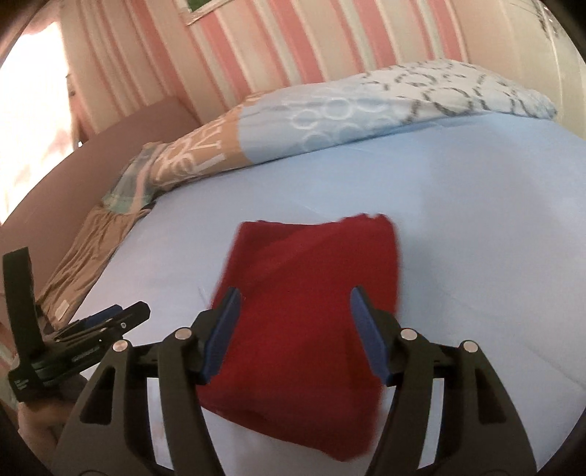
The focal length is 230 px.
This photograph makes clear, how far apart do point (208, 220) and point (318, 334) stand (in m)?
0.471

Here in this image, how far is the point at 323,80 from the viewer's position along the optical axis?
128.0 centimetres

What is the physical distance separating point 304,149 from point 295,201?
0.267 metres

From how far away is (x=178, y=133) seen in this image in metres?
1.436

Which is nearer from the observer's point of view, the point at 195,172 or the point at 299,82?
the point at 195,172

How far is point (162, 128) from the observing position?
1319 millimetres

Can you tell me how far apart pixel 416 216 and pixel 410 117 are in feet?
1.278

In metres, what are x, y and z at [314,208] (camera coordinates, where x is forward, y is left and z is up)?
(0.426, -0.040, 0.049)

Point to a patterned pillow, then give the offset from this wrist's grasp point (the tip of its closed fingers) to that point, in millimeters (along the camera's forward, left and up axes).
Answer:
[330, 121], offset (461, -104, 361)

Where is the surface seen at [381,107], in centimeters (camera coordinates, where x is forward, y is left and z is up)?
(53.4, -24.7, 35.7)

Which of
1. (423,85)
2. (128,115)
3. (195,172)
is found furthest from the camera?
(128,115)

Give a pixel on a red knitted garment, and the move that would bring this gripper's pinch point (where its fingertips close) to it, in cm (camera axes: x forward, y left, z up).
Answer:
(311, 308), offset (6.4, -1.5, -2.9)

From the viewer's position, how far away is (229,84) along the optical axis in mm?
1395

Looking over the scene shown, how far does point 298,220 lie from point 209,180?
1.857ft

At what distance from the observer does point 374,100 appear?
539 millimetres

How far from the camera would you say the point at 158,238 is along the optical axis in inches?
24.33

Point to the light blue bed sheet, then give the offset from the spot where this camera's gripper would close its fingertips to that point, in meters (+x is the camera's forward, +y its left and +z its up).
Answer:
[476,227], offset (0.118, -0.263, 0.046)

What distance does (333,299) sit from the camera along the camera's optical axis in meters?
0.195

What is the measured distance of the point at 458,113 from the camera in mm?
458
